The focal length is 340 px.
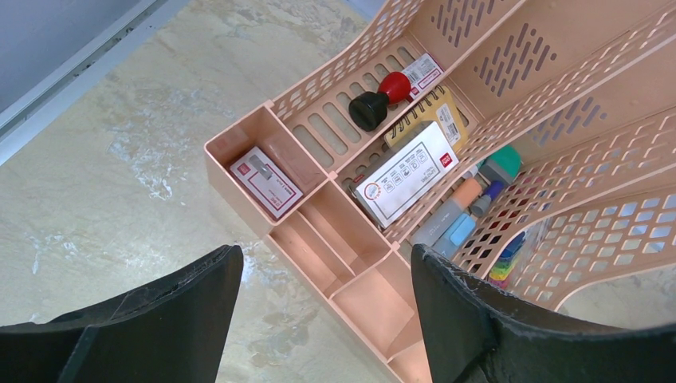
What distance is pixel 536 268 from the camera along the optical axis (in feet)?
1.31

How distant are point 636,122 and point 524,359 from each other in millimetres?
380

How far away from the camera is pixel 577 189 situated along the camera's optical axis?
310 millimetres

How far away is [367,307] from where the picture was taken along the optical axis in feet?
1.09

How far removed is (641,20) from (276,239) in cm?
36.4

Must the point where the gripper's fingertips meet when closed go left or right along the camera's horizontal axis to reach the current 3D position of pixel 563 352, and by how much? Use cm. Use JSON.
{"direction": "right", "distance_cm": 3.9}

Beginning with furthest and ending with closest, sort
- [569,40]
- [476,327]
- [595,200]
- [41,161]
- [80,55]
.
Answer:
[595,200] > [80,55] > [569,40] > [41,161] > [476,327]

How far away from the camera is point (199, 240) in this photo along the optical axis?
0.32m

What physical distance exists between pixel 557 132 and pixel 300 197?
304 millimetres

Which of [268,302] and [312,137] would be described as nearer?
[268,302]

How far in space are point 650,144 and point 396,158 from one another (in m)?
0.21

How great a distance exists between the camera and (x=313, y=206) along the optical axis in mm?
354

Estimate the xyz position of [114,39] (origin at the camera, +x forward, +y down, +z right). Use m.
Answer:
(0.364, -0.167, -0.246)

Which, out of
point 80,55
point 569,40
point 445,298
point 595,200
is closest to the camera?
point 445,298

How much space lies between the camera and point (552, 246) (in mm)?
411

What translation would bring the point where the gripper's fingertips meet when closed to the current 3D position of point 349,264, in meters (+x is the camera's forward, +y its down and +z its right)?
(0.199, 0.045, 0.014)

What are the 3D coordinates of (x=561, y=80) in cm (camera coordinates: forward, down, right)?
(32.7, -11.0, 21.1)

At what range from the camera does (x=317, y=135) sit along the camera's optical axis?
1.264 ft

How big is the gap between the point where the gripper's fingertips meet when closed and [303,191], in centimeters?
20.7

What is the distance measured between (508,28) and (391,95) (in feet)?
0.45

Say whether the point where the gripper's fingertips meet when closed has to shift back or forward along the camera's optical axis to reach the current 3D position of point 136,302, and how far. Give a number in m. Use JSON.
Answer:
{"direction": "back", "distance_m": 0.067}

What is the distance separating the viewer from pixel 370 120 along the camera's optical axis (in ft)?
1.25

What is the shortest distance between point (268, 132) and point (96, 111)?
167 mm

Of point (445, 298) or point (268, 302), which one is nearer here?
point (445, 298)

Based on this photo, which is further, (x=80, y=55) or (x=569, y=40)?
(x=80, y=55)

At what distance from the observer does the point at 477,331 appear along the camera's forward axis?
0.255 feet

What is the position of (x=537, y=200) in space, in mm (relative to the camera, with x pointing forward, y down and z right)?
(351, 6, 201)
